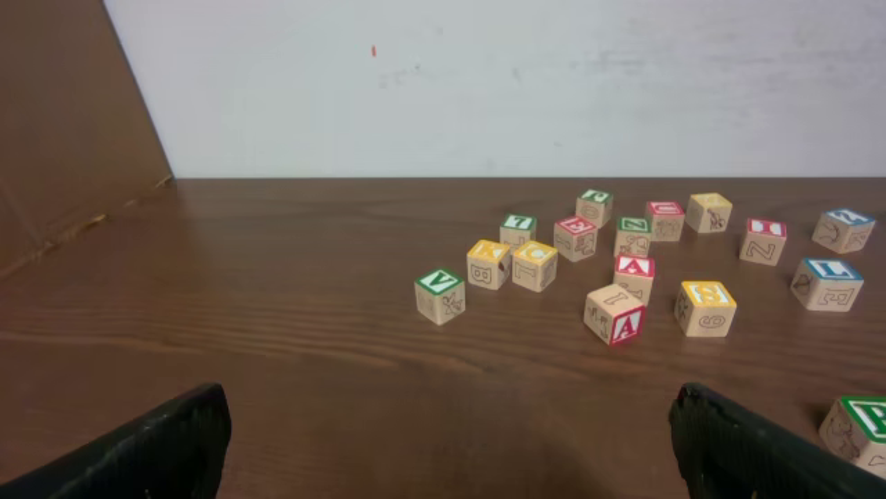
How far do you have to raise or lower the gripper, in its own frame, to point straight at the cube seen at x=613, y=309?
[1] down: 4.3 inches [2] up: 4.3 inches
1

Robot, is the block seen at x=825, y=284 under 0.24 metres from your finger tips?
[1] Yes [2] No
2

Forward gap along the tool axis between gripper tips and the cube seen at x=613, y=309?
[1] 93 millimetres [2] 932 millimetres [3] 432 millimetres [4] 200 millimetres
4

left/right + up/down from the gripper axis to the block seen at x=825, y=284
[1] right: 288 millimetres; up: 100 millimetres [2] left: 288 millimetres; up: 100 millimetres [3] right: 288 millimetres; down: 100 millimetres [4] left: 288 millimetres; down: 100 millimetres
3

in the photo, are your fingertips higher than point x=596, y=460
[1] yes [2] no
1

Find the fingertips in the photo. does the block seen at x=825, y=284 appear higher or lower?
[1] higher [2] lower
1

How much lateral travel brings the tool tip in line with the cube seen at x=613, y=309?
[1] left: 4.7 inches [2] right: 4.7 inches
2

